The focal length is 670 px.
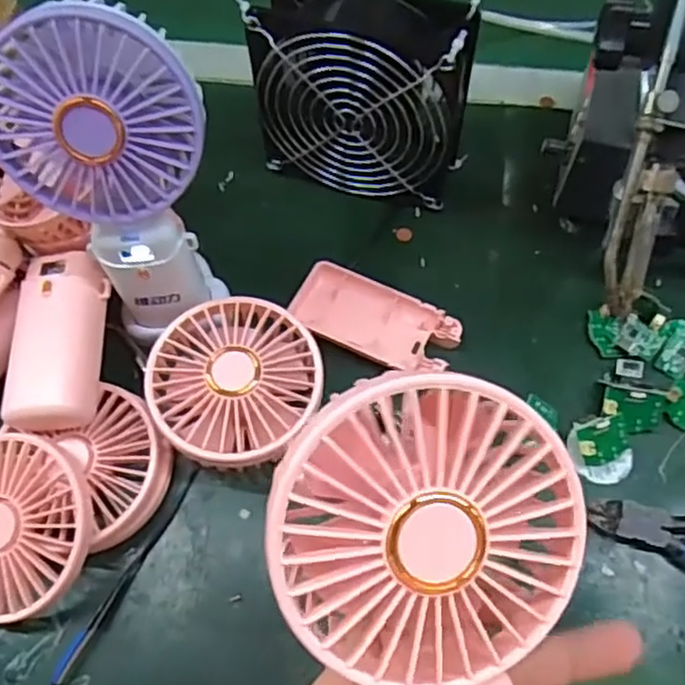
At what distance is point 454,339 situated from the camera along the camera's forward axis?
381 millimetres

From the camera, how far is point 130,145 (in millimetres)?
282

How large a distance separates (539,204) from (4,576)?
1.192 feet

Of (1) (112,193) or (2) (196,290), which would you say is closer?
(1) (112,193)

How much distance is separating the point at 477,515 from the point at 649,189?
16.5 centimetres

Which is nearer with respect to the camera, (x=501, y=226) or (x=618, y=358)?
(x=618, y=358)

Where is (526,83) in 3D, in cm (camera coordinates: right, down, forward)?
(13.1, -18.3, 47.7)

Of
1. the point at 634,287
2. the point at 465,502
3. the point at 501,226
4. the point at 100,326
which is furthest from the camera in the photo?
the point at 501,226

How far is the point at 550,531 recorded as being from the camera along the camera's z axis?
0.621 feet

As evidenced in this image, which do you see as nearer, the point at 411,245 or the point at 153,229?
the point at 153,229

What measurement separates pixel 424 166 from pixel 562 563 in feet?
0.878

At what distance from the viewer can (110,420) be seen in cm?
35.7

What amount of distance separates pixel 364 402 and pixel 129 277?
0.204 meters

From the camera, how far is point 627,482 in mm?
352

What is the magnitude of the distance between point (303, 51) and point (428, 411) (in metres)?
0.242

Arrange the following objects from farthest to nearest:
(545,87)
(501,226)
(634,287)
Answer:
1. (545,87)
2. (501,226)
3. (634,287)

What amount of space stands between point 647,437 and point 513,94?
25.4cm

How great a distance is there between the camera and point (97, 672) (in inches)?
12.59

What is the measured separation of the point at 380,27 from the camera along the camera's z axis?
376 mm

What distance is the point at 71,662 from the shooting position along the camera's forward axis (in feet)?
1.050

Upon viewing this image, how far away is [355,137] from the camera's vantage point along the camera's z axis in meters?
0.395

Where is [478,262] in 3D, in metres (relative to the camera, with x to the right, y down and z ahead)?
(0.084, -0.050, 0.415)

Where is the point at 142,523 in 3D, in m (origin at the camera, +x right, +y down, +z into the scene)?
(-0.102, 0.092, 0.343)
